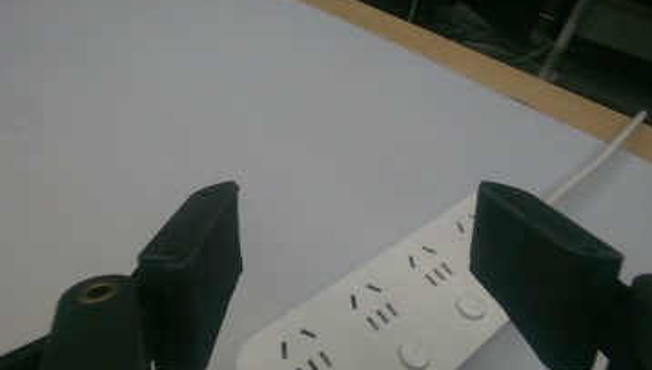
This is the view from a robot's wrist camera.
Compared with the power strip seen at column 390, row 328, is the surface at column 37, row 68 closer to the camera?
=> Nope
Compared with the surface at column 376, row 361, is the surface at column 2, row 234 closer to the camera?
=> Nope
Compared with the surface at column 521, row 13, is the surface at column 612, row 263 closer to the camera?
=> Yep
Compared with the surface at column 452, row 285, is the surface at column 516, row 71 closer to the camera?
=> Nope
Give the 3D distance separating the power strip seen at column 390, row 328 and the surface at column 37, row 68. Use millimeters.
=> Straight line: 391 millimetres.
